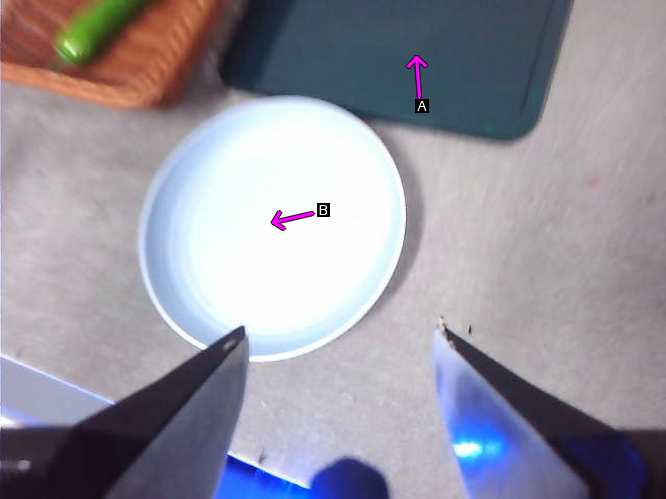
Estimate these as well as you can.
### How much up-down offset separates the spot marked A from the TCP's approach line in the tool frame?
up 8 cm

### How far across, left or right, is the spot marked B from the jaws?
left 5 cm

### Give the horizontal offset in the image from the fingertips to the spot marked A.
right 6 cm

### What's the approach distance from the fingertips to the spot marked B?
approximately 24 cm

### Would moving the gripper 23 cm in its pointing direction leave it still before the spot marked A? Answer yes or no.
yes

